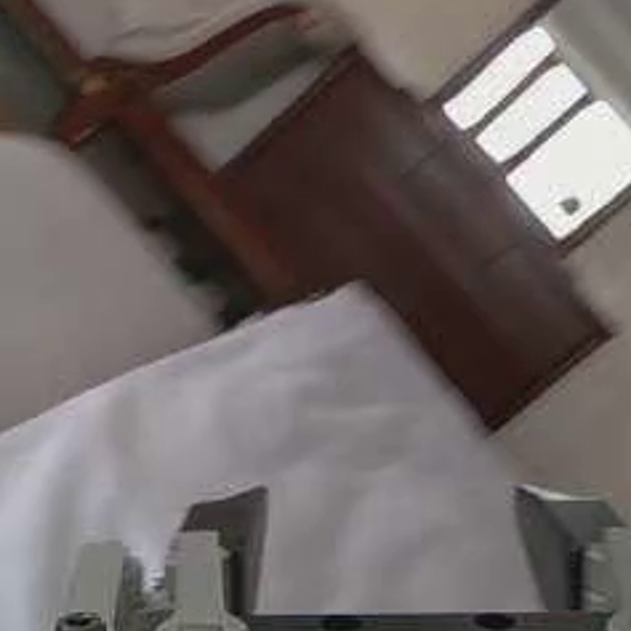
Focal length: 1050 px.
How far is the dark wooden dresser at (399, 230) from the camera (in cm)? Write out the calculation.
Actual size ≈ 111.6 cm
Edges: (289, 113), (545, 384)
Apparent size = √((545 − 289)² + (384 − 113)²) = 373 px
Distance from the camera = focal length × actual size / apparent size = 1050 × 111.6 / 373 = 314.2 cm
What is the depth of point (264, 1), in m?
2.902
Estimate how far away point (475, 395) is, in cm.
316.4
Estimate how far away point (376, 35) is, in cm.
356.6
